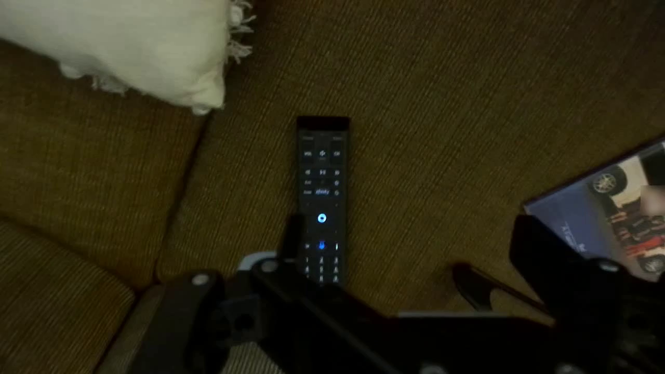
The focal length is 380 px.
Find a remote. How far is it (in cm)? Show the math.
Position in the image: (322, 202)
Opposite edges: (297, 200), (346, 201)
Size in the image = sqrt((346 - 297)^2 + (201 - 200)^2) = 49 px
Real size: about 4.5 cm
Depth = focal length * real size / size in the image = 380 * 4.5 / 49 = 34.9 cm
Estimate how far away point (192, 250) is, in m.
0.380
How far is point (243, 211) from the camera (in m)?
0.363
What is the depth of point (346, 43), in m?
0.317
